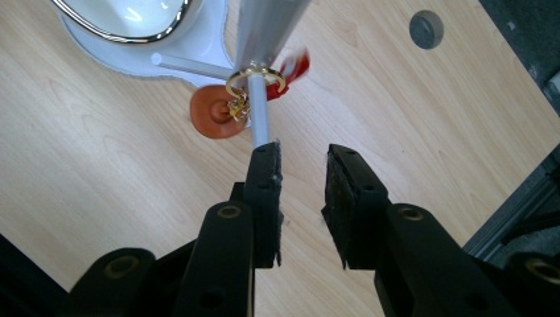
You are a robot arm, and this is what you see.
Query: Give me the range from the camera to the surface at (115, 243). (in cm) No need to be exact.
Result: 31 cm.
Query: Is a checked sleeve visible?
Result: No.
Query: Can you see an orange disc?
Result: Yes.
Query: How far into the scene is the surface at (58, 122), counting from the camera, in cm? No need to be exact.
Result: 30 cm.
